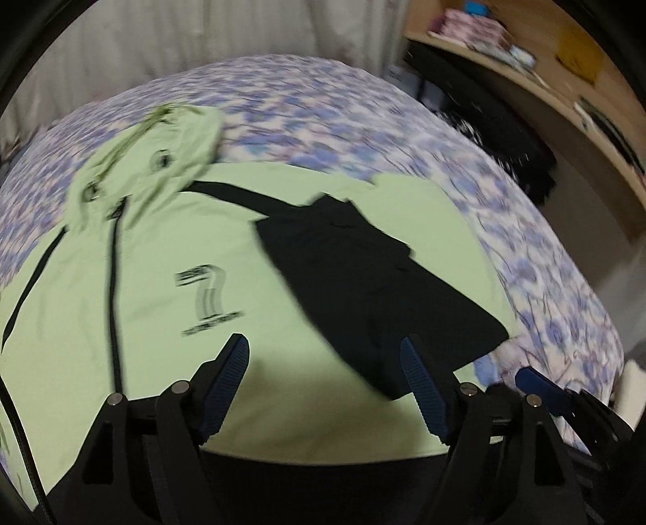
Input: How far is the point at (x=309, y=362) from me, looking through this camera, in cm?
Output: The point at (x=309, y=362) is at a depth of 16.7 centimeters.
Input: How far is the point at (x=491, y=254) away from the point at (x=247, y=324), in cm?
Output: The straight-line distance between the point at (x=491, y=254) and the point at (x=247, y=324) is 28.6 centimeters.
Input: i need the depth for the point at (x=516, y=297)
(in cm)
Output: From the lens, the point at (x=516, y=297) is about 21.9 centimeters away.
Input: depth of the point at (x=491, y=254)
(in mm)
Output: The camera is separated from the point at (x=491, y=254) by 258 millimeters.
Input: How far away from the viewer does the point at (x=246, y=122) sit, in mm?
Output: From the lens, the point at (x=246, y=122) is about 358 millimeters away.
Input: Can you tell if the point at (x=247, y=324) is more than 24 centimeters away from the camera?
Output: No.
